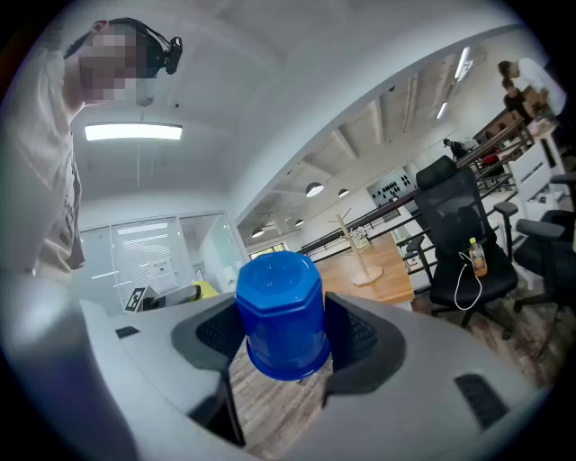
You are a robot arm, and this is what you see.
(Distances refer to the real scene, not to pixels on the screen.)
Question: dist the spot at (260, 213) to the spot at (310, 237)? Roughly is fine.
Answer: It comes to 371 cm.

Question: Tell me how far into the scene the spot at (342, 256) sits, measured from the camera. Roughly is fine.
Answer: Roughly 131 cm from the viewpoint.

Question: How far away does the spot at (195, 142) sit from the point where this was shot? Roughly is fine.
Answer: It's 207 cm away.

Question: Is it the spot at (238, 127) or the spot at (310, 237) that's closer to the camera?
Answer: The spot at (238, 127) is nearer the lens.

Question: Which is closer to where the photo was taken from, the spot at (175, 190) or the spot at (392, 194)?
Answer: The spot at (175, 190), by the look of it.

